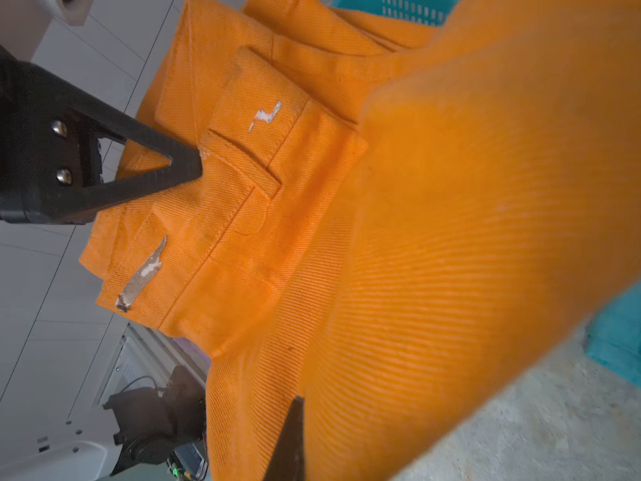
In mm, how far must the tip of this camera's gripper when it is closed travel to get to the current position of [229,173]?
132

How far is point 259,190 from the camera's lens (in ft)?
0.55

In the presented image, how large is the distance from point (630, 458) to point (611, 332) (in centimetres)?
10.1

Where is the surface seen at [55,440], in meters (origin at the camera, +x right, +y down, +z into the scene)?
(-0.313, 0.220, 0.315)

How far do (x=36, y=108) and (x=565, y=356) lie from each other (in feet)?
1.44

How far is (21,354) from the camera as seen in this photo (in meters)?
0.53

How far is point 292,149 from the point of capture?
0.545ft

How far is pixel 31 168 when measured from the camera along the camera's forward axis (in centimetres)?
13.5

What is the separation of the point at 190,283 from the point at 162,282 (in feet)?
0.07

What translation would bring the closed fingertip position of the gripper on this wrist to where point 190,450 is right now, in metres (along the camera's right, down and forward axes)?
(-0.208, 0.258, 0.327)

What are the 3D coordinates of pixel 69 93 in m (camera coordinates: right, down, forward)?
(-0.132, -0.072, 0.144)

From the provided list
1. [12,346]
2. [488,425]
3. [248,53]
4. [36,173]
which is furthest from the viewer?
[12,346]

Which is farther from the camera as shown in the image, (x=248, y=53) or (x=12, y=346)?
(x=12, y=346)

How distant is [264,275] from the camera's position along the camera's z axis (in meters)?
0.17

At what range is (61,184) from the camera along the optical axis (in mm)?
146

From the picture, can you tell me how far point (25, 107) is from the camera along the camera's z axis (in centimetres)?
13.4

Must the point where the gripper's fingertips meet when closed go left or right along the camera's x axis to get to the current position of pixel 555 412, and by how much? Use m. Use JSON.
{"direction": "right", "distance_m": 0.230}

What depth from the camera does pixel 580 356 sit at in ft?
0.85

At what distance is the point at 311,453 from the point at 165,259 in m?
0.15

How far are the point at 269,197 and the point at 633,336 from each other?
0.33 m

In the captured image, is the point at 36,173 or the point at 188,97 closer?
the point at 36,173

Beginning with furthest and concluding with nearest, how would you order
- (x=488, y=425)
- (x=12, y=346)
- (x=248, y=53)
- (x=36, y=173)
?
(x=12, y=346)
(x=488, y=425)
(x=248, y=53)
(x=36, y=173)

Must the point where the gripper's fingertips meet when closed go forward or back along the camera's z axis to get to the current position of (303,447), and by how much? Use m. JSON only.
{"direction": "back", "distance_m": 0.027}

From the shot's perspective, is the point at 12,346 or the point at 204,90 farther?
the point at 12,346

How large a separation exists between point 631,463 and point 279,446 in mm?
352

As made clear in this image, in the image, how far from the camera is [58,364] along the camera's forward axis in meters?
0.58

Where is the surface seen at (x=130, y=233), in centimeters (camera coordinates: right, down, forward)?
(-12.5, -0.4, 17.9)
